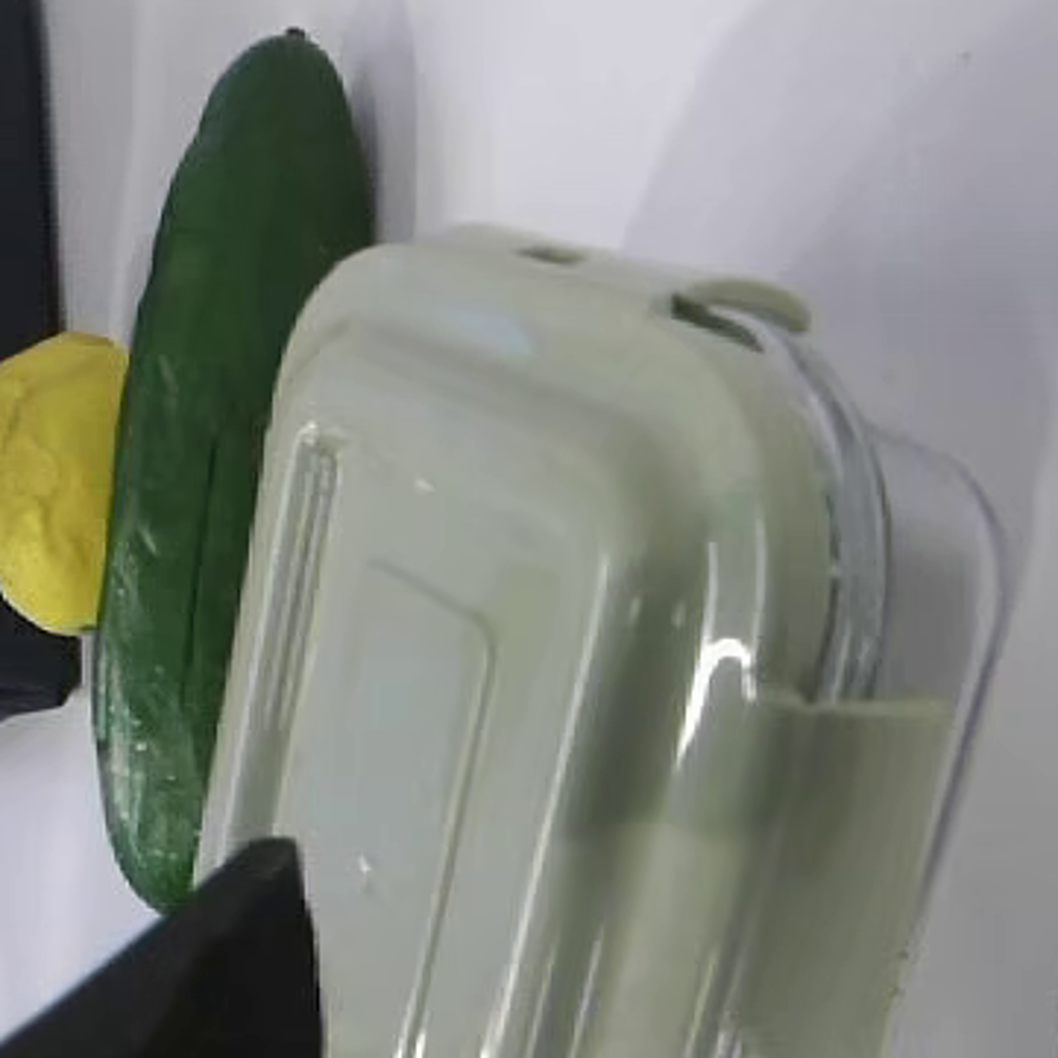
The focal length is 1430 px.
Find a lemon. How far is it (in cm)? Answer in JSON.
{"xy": [45, 479], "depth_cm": 31.8}
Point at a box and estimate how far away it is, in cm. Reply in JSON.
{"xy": [608, 801], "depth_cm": 14.1}
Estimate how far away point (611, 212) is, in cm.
23.6
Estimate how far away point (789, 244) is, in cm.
20.6
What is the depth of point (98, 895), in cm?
39.4
